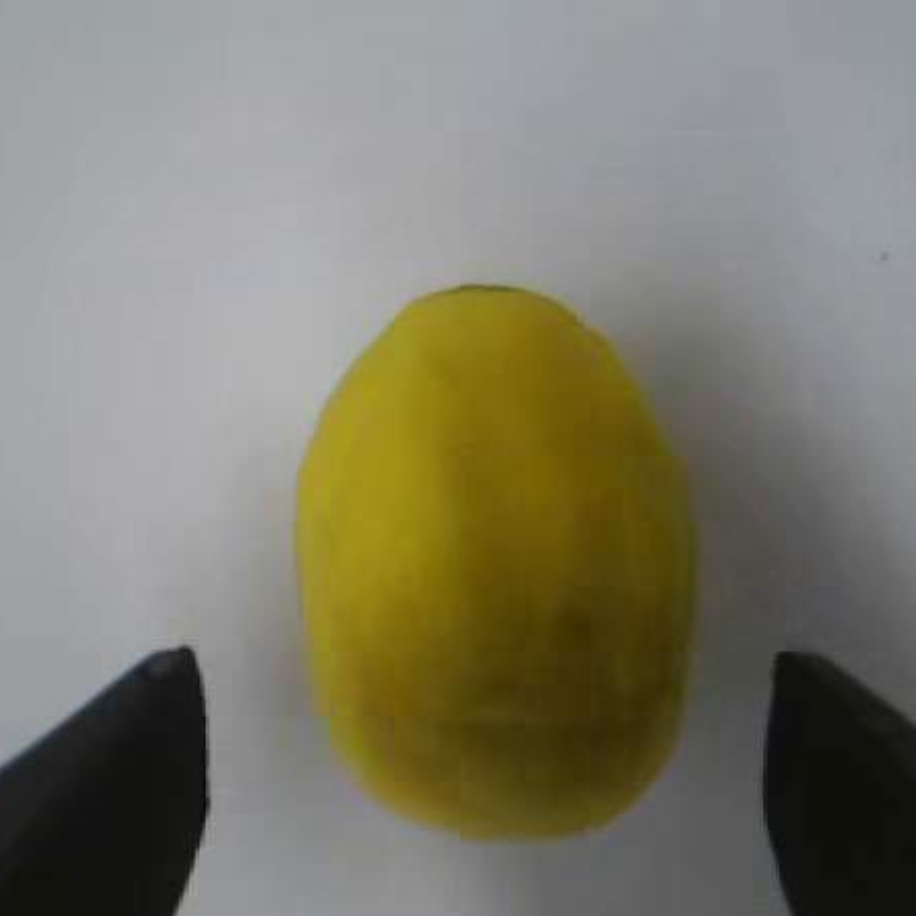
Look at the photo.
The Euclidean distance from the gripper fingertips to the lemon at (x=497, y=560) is 0.028 m.
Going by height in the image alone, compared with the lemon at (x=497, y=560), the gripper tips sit lower.
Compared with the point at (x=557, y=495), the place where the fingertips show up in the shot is lower.
